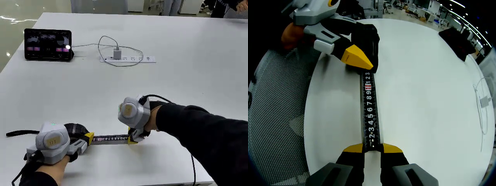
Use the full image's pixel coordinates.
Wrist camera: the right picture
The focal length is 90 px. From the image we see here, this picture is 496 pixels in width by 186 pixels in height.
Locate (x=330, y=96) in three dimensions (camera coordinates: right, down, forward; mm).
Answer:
(-80, 7, 155)

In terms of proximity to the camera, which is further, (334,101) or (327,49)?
(334,101)

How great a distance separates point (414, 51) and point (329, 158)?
1.064 ft

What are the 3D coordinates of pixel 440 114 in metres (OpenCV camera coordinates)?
(0.141, 0.041, 0.134)

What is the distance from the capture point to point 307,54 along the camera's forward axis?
0.641ft

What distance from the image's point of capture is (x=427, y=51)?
0.703ft

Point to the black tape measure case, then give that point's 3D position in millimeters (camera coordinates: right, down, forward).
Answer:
(365, 37), at (-10, -94, 125)

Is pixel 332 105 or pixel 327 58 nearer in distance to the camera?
pixel 332 105

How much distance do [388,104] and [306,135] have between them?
17.6 centimetres

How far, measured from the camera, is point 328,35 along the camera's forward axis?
99 mm

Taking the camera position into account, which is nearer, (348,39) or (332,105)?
(348,39)

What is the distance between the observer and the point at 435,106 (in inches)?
5.58

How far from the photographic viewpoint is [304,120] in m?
0.135

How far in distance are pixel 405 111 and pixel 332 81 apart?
0.154 m

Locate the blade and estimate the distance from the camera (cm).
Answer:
[368,107], 12.2 cm

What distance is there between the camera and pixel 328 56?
0.209 m

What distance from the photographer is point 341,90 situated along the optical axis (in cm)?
16.1

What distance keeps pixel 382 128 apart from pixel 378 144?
0.032 m

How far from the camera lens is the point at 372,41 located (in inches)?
5.12
